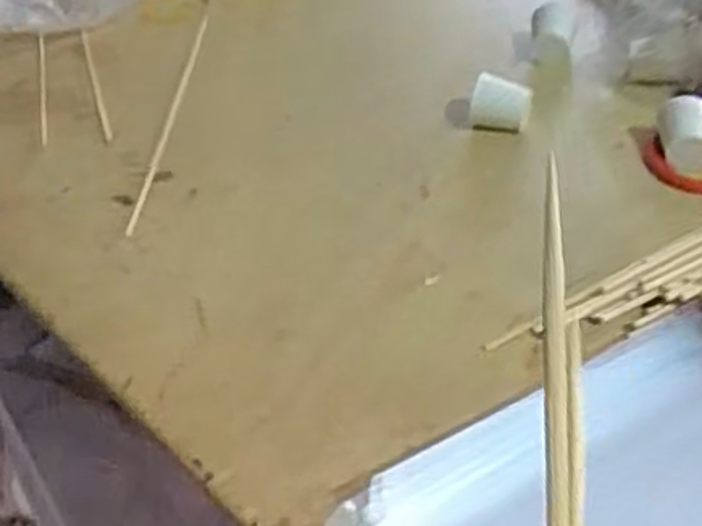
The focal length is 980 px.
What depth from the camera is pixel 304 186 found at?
53.9 cm

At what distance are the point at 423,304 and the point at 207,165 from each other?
6.93 inches

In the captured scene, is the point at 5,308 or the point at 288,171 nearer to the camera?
the point at 288,171

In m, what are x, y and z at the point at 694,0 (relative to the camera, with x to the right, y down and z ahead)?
(0.196, -0.149, 0.549)

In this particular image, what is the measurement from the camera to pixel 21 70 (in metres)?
0.619

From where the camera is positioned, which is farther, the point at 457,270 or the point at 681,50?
the point at 681,50

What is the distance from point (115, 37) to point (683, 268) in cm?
41.3

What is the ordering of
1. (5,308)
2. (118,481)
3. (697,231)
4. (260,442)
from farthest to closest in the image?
(5,308)
(118,481)
(697,231)
(260,442)

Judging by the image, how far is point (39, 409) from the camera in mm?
1474

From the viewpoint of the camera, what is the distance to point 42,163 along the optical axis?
56.0 cm

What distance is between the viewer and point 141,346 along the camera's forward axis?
0.428 meters

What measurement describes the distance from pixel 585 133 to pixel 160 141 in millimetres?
242

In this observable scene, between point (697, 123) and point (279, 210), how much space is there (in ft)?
0.717

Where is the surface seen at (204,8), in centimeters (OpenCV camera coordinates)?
(-10.3, -17.9, 69.2)

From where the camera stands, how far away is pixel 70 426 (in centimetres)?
146.9

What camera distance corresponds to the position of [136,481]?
1.289 meters

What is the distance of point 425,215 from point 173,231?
0.128 metres

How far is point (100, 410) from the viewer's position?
4.816ft

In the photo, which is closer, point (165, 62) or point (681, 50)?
point (681, 50)

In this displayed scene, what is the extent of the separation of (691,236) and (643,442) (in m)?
0.125

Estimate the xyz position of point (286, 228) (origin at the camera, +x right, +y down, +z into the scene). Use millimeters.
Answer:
(-33, -18, 502)

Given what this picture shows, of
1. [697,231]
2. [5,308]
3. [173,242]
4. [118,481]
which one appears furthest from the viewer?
[5,308]

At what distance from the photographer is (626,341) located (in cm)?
39.9
